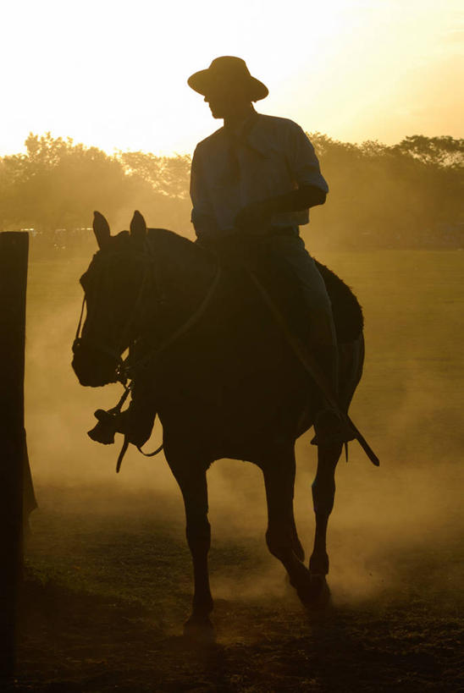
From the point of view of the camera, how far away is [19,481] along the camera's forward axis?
10.5 meters

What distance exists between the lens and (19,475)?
10508 millimetres

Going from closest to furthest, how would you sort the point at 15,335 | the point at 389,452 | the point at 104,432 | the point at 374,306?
1. the point at 15,335
2. the point at 104,432
3. the point at 389,452
4. the point at 374,306

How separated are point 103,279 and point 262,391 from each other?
1.85 m

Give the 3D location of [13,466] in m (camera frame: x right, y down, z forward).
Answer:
(-1.09, 0.60, 10.37)

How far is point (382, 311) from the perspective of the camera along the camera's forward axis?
65.3 m

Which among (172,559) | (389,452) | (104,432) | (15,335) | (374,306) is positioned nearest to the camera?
(15,335)

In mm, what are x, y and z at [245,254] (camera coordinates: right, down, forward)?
(82, -540, 12219)

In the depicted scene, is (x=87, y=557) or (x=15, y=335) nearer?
(x=15, y=335)

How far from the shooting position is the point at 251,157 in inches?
506

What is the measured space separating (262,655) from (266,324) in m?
1.93

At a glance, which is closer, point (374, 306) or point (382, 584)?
point (382, 584)

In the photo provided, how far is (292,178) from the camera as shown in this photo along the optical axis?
42.8ft

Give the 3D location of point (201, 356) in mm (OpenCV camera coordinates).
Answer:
(-174, 57, 11773)

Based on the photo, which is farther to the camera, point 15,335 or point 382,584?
point 382,584

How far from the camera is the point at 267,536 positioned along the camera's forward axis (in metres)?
13.1

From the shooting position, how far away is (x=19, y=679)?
10641mm

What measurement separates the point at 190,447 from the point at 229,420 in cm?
27

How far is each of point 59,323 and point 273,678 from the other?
49612 millimetres

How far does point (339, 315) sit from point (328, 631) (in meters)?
2.58

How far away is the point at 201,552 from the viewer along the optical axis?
12766mm

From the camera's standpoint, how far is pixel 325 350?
13086mm

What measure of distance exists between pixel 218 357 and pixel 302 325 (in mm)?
982
